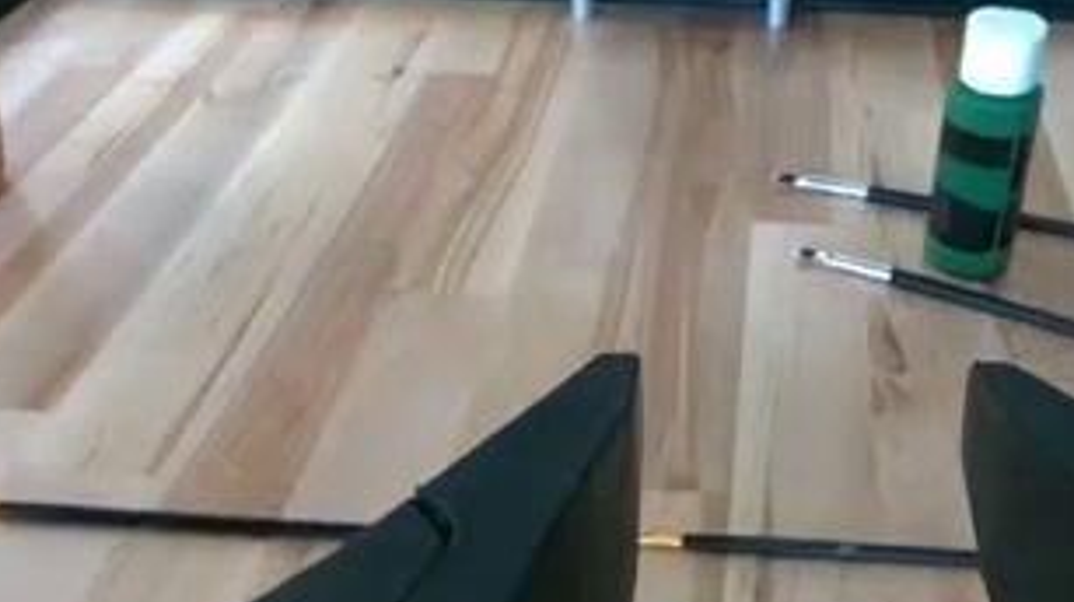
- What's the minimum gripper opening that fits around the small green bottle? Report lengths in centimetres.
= 3.0
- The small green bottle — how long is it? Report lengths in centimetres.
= 9.9
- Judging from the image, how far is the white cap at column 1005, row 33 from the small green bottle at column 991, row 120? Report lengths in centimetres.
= 3.0
